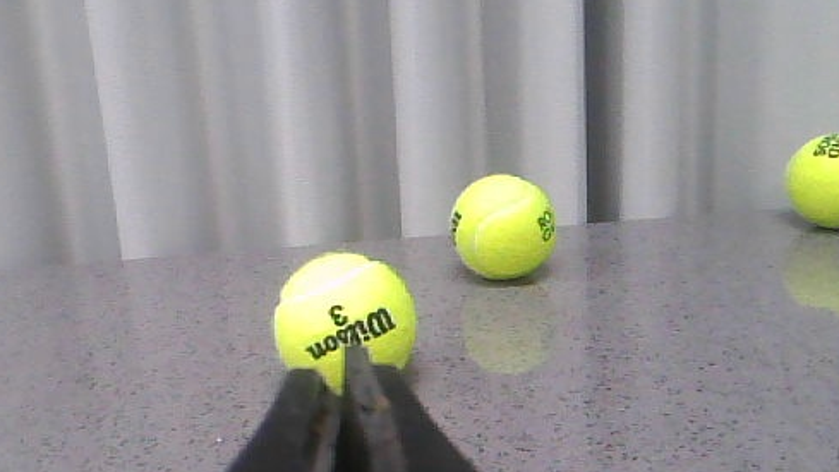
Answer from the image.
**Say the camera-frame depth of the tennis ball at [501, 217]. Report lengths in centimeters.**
I'd say 51.6 centimeters.

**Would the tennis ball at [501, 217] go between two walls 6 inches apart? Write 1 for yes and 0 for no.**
1

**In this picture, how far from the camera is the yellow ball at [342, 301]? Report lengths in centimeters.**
Roughly 37.5 centimeters from the viewpoint.

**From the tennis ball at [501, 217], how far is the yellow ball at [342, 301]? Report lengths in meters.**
Around 0.177 meters.

